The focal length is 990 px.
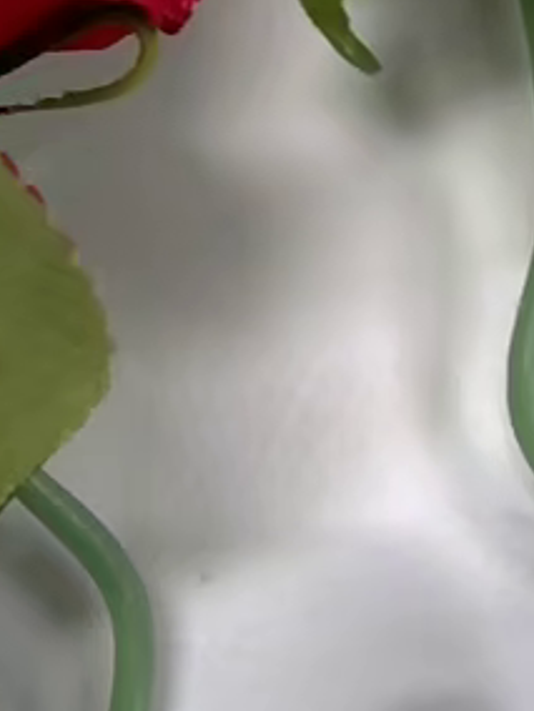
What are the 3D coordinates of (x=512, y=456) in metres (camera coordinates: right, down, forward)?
(0.029, 0.012, 0.125)

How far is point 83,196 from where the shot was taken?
0.389 ft

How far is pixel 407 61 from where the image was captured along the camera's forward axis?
124mm

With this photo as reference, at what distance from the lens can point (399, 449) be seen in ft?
0.404

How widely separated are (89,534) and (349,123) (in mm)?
59

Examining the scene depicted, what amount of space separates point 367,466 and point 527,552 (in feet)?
0.071

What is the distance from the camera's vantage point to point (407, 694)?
0.123 metres

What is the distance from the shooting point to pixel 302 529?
0.122 metres

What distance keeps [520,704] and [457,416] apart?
0.033 m

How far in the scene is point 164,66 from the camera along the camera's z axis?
0.120m

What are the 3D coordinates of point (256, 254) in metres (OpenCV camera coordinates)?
(-0.001, -0.013, 0.121)

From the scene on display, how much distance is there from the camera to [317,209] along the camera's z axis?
12.2 cm

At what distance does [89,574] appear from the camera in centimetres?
11.8

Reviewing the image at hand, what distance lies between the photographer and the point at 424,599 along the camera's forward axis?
12.3 cm

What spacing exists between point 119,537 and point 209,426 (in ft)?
0.054

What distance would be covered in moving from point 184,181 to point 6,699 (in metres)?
0.063

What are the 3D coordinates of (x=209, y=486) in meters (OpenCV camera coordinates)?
(-0.007, 0.015, 0.120)

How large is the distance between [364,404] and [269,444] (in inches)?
0.49
